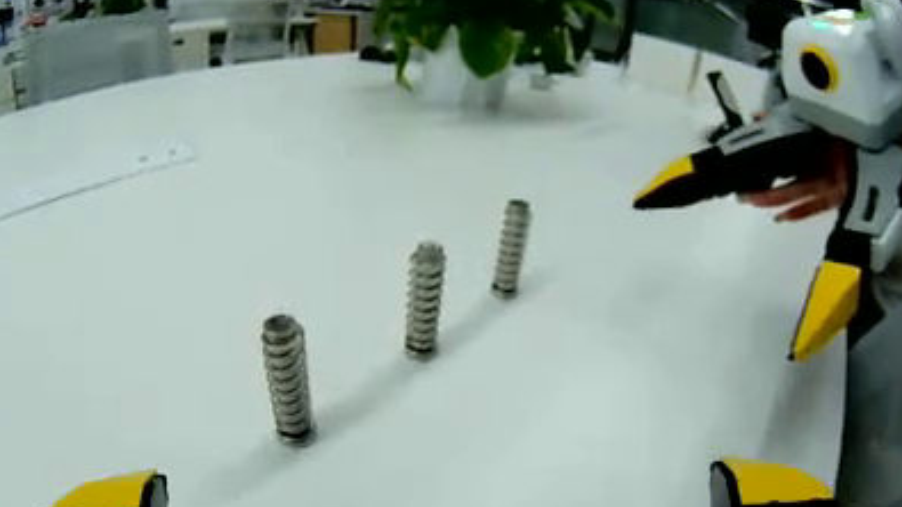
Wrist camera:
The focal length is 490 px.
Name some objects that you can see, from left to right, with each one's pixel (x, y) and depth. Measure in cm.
- grey mesh chair: [259, 30]; 277.9 cm
- metal spring: [284, 355]; 15.7 cm
- metal spring: [425, 266]; 21.1 cm
- metal spring: [517, 218]; 26.7 cm

